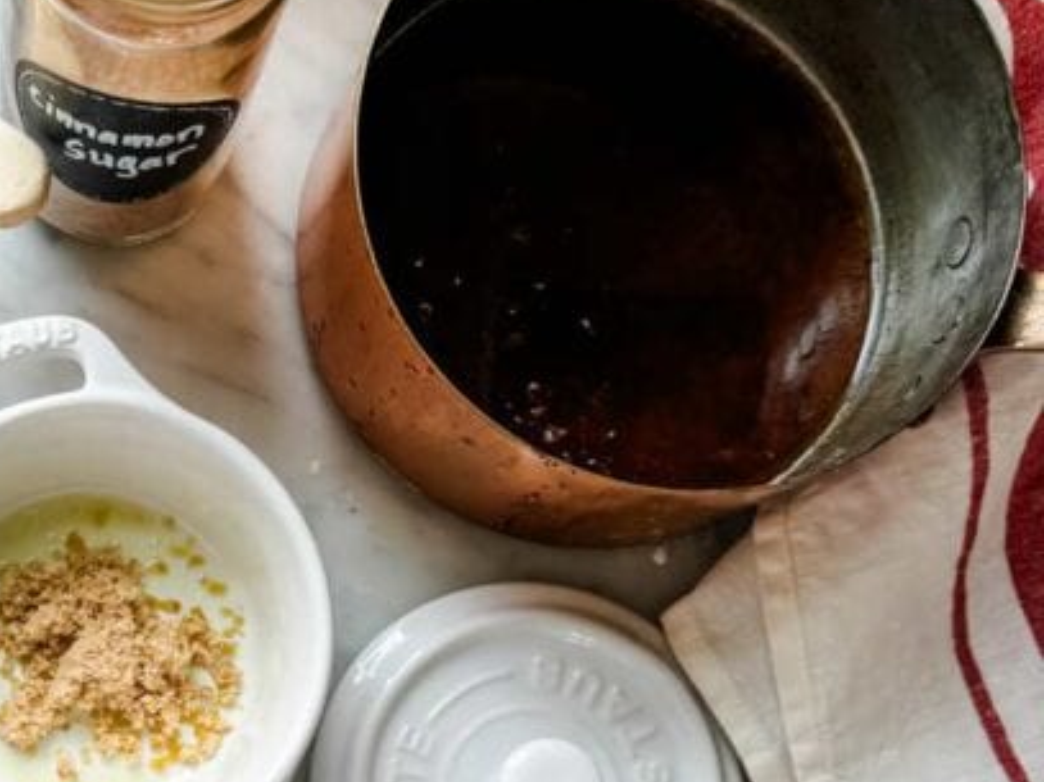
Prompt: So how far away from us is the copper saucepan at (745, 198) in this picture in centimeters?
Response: 77.9

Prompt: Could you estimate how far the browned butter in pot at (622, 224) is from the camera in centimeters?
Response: 77.4

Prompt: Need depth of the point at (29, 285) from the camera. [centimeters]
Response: 80.2

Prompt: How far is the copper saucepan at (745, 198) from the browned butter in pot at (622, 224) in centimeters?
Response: 3.0

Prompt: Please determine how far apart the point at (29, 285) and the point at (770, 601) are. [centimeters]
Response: 18.5

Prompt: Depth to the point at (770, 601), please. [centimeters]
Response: 78.9

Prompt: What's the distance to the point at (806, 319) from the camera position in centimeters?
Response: 77.5

